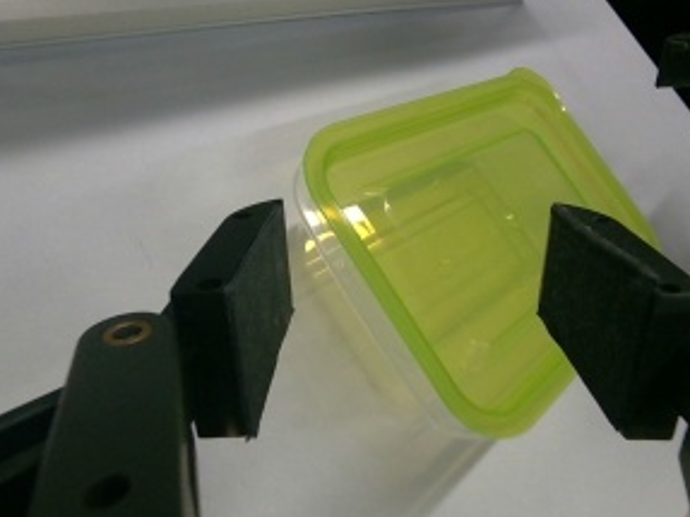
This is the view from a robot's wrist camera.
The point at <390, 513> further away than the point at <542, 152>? No
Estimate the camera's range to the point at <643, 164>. Roughly 351 mm
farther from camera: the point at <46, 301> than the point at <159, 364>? Yes
